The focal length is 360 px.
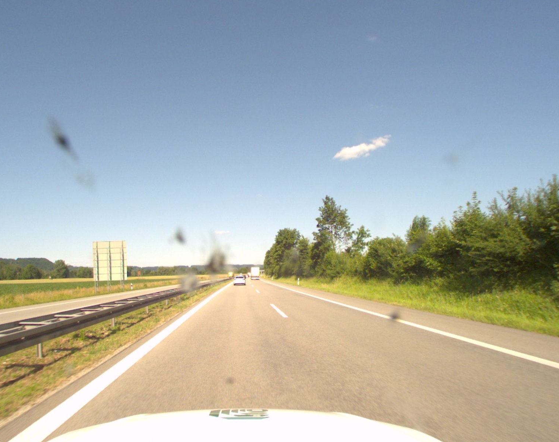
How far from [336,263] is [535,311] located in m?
32.8

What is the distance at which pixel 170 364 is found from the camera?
5658mm

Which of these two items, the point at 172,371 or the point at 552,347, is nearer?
the point at 172,371

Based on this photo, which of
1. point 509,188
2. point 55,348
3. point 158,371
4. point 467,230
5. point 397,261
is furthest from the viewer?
point 397,261

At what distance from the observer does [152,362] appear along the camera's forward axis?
19.1ft

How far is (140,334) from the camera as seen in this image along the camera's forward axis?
339 inches

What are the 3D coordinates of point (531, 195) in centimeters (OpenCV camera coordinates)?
(1090, -95, 1774)

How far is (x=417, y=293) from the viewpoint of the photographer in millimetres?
22887

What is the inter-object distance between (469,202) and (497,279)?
184 inches

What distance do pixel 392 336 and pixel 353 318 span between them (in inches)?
155

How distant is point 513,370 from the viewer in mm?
5862

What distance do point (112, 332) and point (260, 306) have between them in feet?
29.1

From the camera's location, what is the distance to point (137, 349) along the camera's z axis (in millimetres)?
6836

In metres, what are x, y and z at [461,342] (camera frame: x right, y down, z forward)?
(3.97, 2.70, 8.26)

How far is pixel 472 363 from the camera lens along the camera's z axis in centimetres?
625

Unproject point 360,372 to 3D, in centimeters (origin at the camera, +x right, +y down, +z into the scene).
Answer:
(123, 232, 550)

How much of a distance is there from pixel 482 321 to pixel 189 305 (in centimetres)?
1224

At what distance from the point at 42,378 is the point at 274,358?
3.86 meters

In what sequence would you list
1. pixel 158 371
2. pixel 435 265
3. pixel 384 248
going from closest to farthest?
pixel 158 371 → pixel 435 265 → pixel 384 248

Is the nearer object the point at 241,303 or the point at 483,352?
the point at 483,352

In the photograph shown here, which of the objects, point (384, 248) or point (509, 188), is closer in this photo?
point (509, 188)

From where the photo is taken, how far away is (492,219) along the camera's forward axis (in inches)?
754

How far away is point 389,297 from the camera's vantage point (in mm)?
21966
